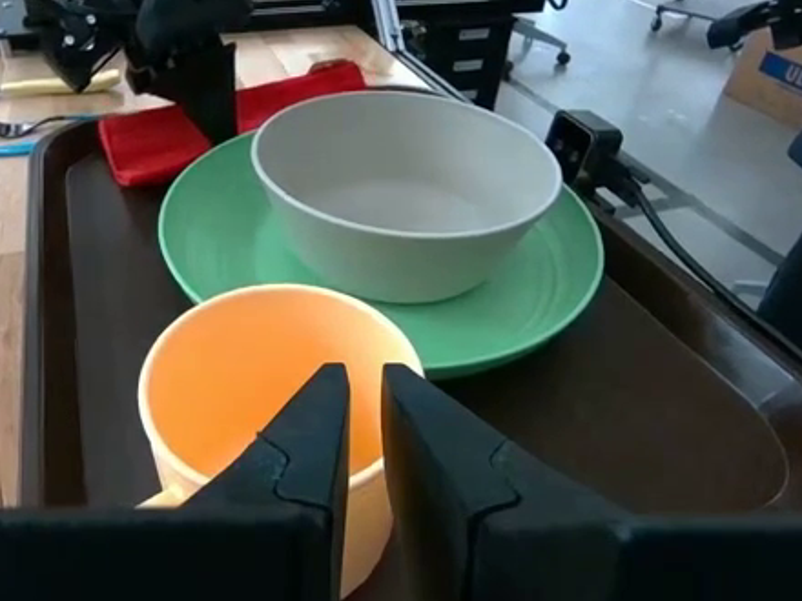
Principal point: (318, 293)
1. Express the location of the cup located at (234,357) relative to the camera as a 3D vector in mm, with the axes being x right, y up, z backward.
(-30, -24, -216)
